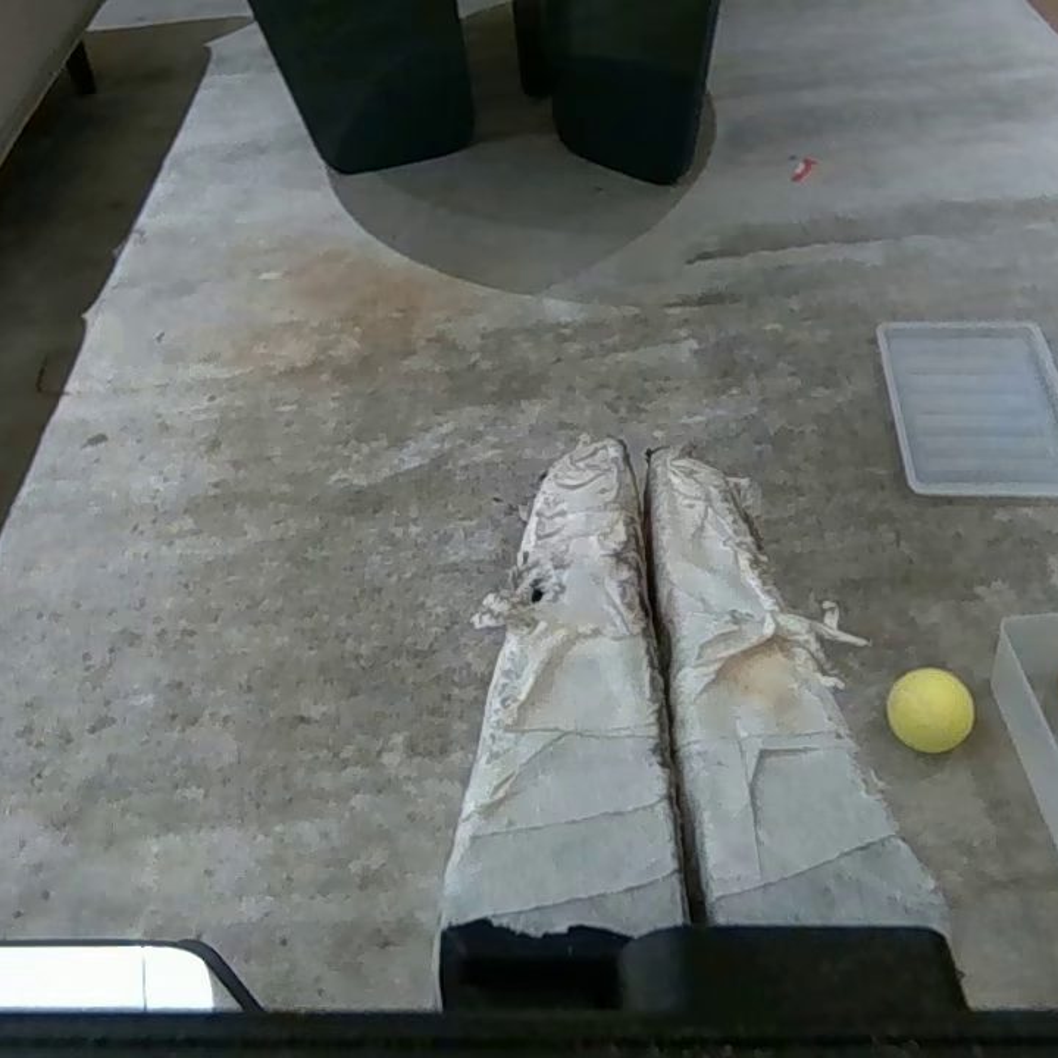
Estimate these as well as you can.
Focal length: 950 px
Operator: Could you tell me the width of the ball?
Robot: 6.4cm, roughly.
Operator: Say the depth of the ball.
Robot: Somewhere near 74.2cm.
